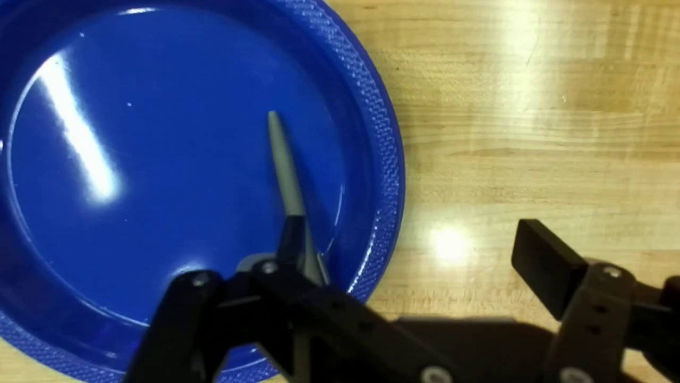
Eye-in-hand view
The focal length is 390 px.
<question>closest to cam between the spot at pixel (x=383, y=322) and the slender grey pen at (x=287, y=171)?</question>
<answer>The spot at pixel (x=383, y=322) is nearer.</answer>
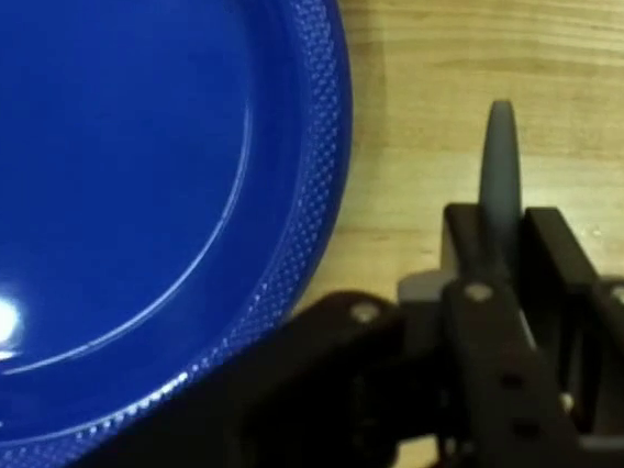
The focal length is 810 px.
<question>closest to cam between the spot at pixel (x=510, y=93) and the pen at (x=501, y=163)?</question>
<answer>The pen at (x=501, y=163) is nearer.</answer>
